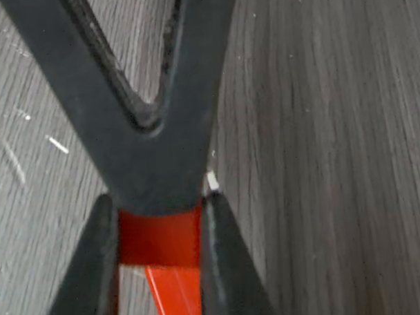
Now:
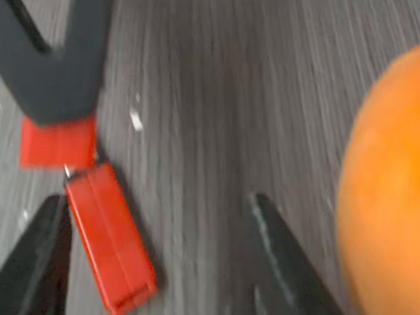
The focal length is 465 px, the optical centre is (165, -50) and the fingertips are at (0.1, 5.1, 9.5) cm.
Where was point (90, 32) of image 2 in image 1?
[195, 109]
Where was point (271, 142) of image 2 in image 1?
[361, 216]
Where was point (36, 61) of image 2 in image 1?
[131, 137]
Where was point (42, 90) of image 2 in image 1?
[138, 172]
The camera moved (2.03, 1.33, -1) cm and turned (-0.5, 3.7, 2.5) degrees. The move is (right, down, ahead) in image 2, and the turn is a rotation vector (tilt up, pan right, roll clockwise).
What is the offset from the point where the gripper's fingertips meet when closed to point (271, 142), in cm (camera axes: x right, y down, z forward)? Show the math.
In image 1: (361, 216)
Lens distortion: small
With the camera's turn undone = (361, 216) rotated by (0.5, -3.7, -2.5) degrees = (337, 196)
Disparity in x = 337 - 271 = 66 px
Pixels from centre = 337 - 165 = 172 px
Depth = (focal length * move right - pixels from centre * move ahead) / disparity = (465 * 2.03 - 172 * (-1)) / 66 = (943.95 - (-172)) / 66 = 1115.95 / 66 = 16.9 cm
Right of the camera: about 3.9 cm
Down from the camera: about 6.6 cm
Offset = (right, down, depth) - fingertips = (3.9, 6.6, 16.9) - (0.1, 5.1, 9.5) = (3.8, 1.5, 7.4) cm
If I closed now, would that point be between the fingertips? no
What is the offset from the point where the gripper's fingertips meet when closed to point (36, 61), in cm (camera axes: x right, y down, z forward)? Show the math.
In image 1: (131, 137)
Lens distortion: small
With the camera's turn undone = (131, 137) rotated by (0.5, -3.7, -2.5) degrees = (109, 135)
Disparity in y = 135 - 61 = 74 px
Pixels from centre = 135 - (-50) = 185 px
Depth = (focal length * move down - pixels from centre * move ahead) / disparity = (465 * 1.33 - 185 * (-1)) / 74 = (618.45 - (-185)) / 74 = 803.45 / 74 = 10.9 cm
Right of the camera: about -3.0 cm
Down from the camera: about 2.4 cm
Offset = (right, down, depth) - fingertips = (-3.0, 2.4, 10.9) - (0.1, 5.1, 9.5) = (-3.1, -2.7, 1.4) cm
If I closed now, would that point be between the fingertips? no
